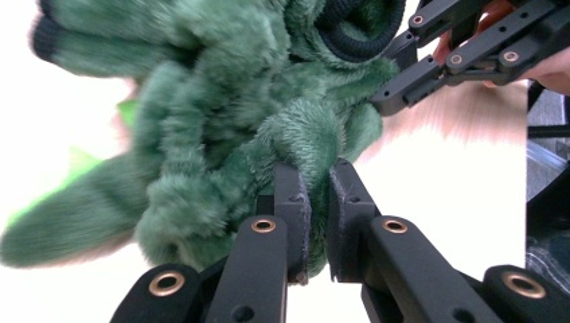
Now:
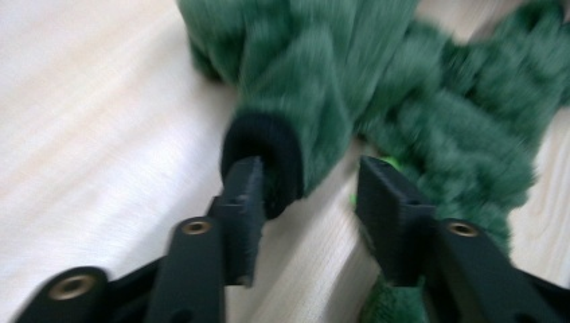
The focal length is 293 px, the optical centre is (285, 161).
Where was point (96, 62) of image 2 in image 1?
out of view
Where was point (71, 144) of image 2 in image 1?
out of view
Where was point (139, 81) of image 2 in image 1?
out of view
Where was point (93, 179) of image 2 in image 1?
out of view
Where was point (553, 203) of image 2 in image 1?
hidden
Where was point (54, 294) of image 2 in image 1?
on the gripper
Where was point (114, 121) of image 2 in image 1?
out of view
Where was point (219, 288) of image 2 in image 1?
on the gripper
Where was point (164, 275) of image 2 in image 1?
on the gripper
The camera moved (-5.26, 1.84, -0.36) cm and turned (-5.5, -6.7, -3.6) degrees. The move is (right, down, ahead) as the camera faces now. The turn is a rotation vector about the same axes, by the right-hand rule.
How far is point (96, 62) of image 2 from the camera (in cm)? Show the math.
Match in image 1: out of view, so can't triangulate
Depth by eye ≈ 15.3 cm
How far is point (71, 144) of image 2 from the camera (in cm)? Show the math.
Match in image 1: out of view, so can't triangulate
Depth by eye ≈ 13.5 cm
